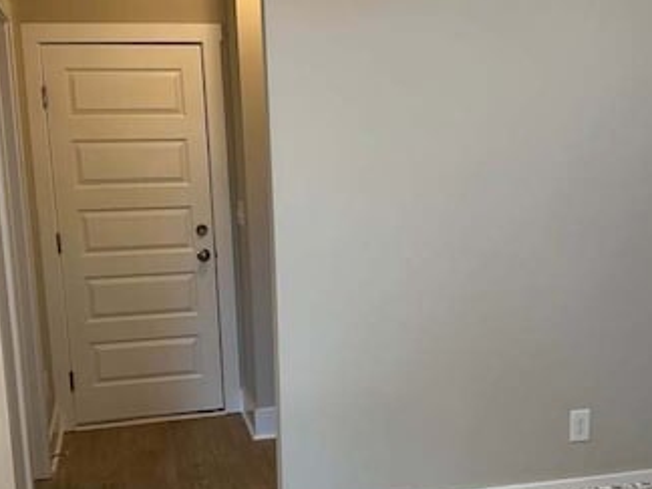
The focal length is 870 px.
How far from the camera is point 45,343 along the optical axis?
4631 mm

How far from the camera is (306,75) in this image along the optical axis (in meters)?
3.00

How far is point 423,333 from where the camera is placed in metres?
3.17

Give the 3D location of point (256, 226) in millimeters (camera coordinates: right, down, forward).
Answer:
(-340, -83, 4353)

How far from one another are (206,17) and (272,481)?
246cm

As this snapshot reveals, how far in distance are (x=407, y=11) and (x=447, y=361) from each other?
125 centimetres

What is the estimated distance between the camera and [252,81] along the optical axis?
4.32 m

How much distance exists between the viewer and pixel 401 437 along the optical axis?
10.5 feet

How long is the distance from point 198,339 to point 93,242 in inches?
30.4

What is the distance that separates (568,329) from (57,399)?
2.82m

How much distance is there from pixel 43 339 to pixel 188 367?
80 centimetres

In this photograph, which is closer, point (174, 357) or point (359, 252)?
point (359, 252)

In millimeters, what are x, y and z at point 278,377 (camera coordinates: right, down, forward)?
(-167, 476, 3088)

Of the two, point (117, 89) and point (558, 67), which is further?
point (117, 89)

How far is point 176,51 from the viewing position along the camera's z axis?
4732 mm

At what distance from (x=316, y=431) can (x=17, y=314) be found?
1.31 meters

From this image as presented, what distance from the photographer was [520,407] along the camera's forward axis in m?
3.28

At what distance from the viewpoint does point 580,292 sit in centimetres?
328

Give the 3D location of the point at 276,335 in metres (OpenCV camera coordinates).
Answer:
(-0.17, 0.32, 3.07)

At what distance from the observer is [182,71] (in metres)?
4.75

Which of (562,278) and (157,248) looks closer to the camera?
(562,278)
